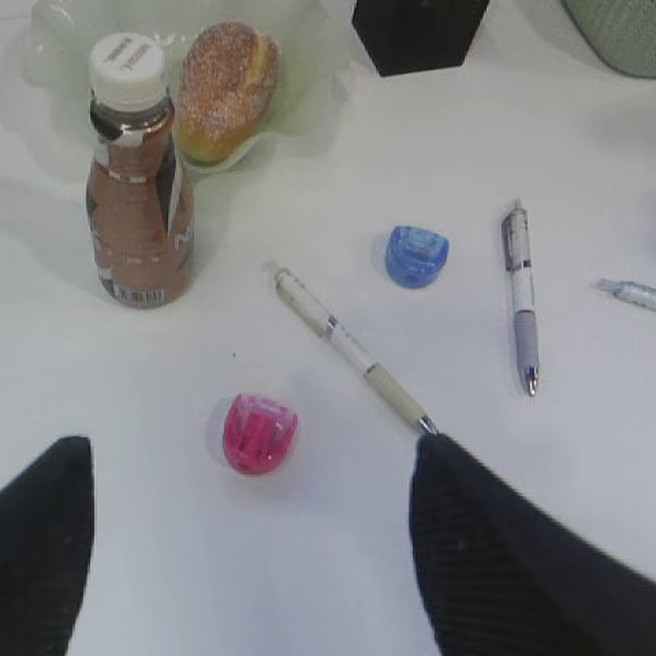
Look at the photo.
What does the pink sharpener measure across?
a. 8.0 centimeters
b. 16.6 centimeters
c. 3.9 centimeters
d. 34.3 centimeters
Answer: c
